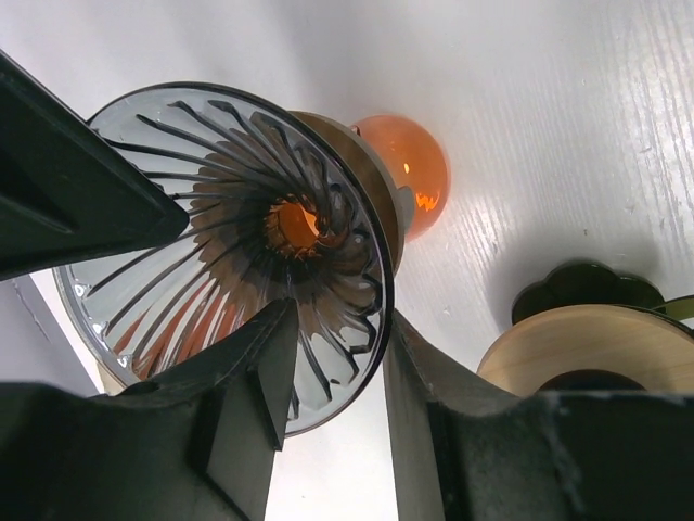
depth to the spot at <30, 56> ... 15 in.
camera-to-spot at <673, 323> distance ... 8 in.
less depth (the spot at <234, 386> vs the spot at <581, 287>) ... The spot at <234, 386>.
